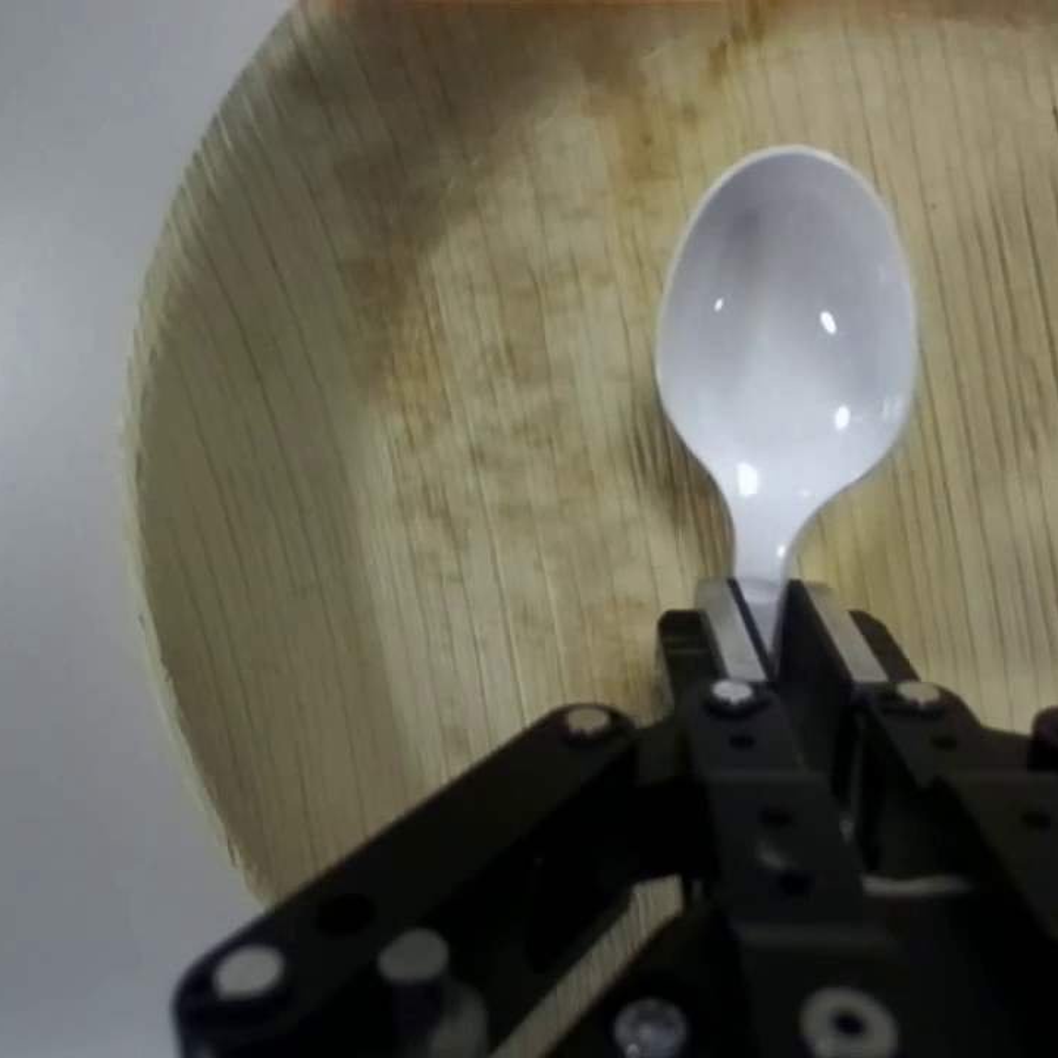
Input: How wide should I open the fingers to get around the white spoon in cm?
Output: The white spoon is roughly 4.1 cm across.
Input: Estimate the camera's range to the white spoon. In cm, please.
Output: The image puts the white spoon at a depth of 16.7 cm.
